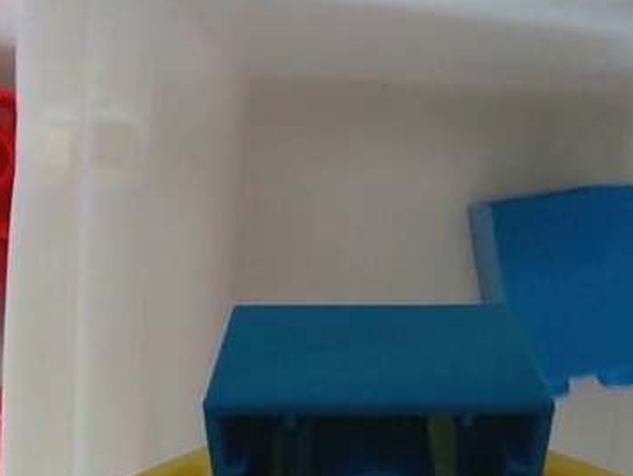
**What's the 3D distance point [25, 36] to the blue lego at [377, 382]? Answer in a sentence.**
It comes to 74 millimetres.

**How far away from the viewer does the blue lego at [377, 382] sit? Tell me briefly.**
67 millimetres.

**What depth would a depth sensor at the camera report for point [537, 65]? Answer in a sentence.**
It's 142 millimetres away.

